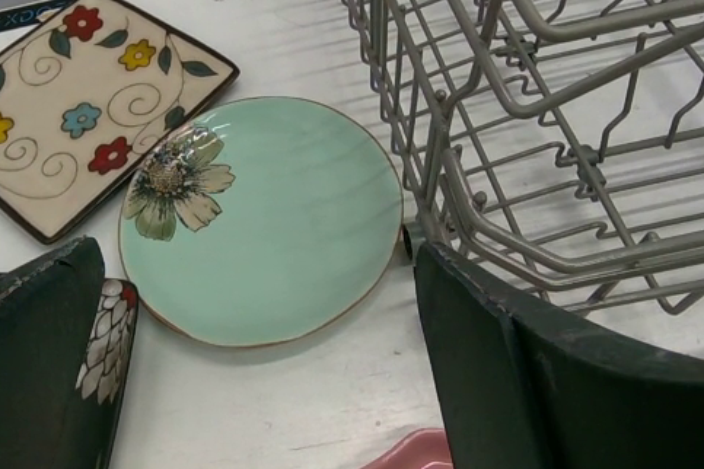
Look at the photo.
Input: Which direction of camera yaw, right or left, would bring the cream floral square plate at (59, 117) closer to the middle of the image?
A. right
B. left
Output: B. left
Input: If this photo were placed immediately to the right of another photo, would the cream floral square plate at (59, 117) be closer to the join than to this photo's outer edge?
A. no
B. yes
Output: B. yes
